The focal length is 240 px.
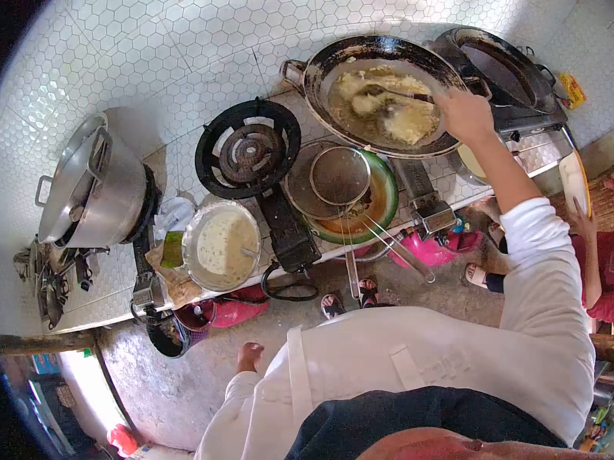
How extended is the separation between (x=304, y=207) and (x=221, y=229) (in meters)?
0.242

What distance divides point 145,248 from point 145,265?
56 millimetres

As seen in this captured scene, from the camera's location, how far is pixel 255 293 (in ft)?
3.218

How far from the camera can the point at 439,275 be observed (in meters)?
1.223

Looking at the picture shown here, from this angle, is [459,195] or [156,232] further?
[156,232]

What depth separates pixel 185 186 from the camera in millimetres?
741

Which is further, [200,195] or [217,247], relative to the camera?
[200,195]

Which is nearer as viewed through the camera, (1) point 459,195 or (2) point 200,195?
(1) point 459,195

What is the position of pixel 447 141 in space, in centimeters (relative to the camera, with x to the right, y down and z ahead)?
(35.8, -23.3, 49.9)

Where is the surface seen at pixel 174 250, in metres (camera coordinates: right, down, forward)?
(-0.424, 0.065, 0.662)

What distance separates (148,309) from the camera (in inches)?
23.82

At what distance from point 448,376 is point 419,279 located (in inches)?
48.47

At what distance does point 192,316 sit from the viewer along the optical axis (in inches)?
35.47

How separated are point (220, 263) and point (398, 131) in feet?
1.945

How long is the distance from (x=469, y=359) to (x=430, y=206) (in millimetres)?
475

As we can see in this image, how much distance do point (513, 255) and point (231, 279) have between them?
25.13 inches

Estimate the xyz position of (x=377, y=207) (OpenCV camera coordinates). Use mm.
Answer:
(199, -63, 644)

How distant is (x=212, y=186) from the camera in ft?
2.027

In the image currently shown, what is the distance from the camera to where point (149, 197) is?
0.644m

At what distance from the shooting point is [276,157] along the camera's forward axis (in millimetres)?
652

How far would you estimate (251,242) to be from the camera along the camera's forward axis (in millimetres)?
628
